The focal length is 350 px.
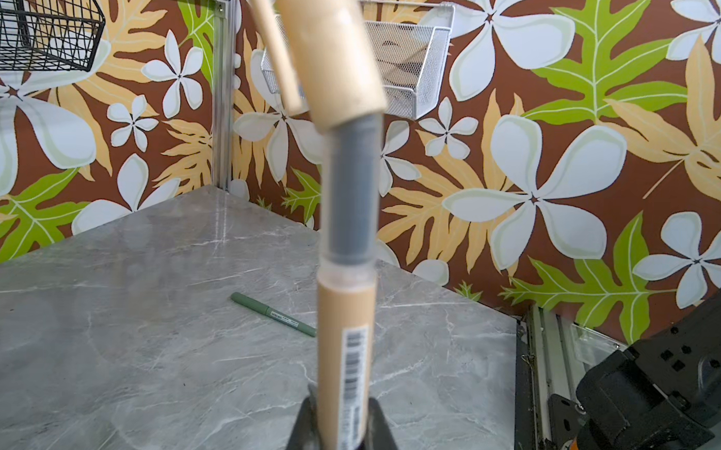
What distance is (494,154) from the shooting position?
0.603 m

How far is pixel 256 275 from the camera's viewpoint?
22.36 inches

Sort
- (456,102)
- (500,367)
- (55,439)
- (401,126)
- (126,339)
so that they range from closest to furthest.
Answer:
(55,439) < (126,339) < (500,367) < (456,102) < (401,126)

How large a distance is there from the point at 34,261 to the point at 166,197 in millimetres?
267

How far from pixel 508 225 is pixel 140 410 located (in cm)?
59.5

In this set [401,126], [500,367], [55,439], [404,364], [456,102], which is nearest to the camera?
[55,439]

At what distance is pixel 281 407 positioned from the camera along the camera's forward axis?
1.274 ft

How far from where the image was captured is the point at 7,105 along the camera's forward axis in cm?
42.2

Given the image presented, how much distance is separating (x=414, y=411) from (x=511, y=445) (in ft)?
0.381

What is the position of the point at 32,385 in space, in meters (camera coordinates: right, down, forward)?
(-0.341, 0.156, 0.339)

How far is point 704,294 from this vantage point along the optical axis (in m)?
0.559

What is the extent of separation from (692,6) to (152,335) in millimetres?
780

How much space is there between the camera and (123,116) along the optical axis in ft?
1.872

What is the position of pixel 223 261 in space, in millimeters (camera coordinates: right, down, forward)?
(-236, 57, 579)

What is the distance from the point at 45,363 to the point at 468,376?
1.695ft

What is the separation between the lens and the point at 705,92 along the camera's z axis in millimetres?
482

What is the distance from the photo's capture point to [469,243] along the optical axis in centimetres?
67.4

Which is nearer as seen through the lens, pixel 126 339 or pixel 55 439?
pixel 55 439

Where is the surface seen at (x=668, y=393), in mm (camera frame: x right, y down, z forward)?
(262, 135, 316)

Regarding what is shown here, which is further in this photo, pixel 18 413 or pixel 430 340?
pixel 430 340

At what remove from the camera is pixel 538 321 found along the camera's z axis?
634mm

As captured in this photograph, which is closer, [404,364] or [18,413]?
[18,413]

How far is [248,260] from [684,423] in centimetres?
55.6
